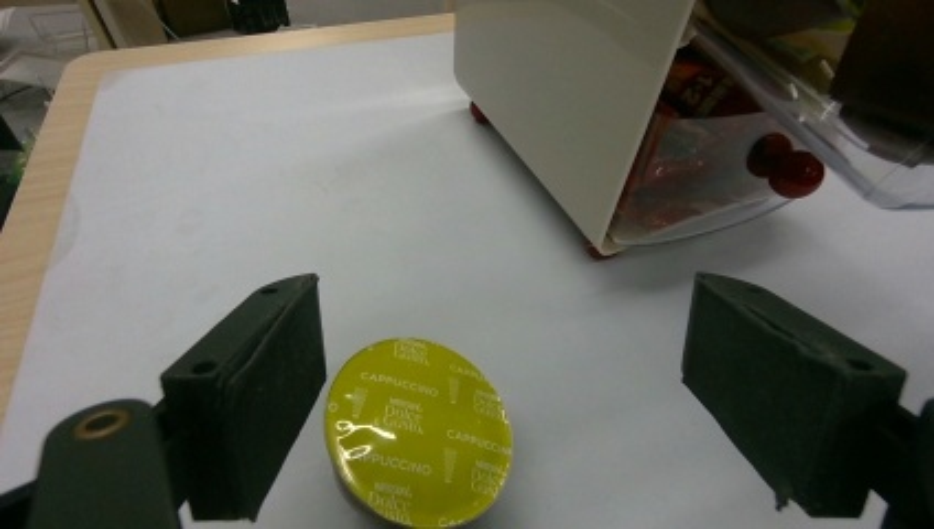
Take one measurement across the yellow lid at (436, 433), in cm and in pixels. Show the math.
Physical span: about 5.1 cm
Opposite edges: (327, 433), (509, 433)
Apparent span = 509 - 327 = 182 px
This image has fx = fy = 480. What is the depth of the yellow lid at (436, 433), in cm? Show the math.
Depth = focal length * physical span / apparent span = 480 * 5.1 / 182 = 13.5 cm
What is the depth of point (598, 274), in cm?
21.2
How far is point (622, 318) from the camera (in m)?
0.197
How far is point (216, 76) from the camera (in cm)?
32.1
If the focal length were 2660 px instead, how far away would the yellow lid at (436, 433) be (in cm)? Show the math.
Depth = focal length * physical span / apparent span = 2660 * 5.1 / 182 = 74.5 cm
